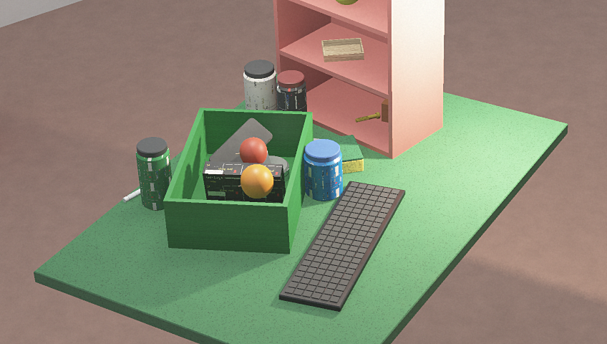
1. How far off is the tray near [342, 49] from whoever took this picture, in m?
3.38 metres
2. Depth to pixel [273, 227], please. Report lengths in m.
2.95 metres
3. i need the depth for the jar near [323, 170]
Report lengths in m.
3.09 metres
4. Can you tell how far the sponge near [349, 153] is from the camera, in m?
3.23 metres
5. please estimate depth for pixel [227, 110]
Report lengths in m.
3.25 metres
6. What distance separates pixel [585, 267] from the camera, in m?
4.38 metres
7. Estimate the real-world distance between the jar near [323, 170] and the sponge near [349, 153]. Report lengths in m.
0.16 metres
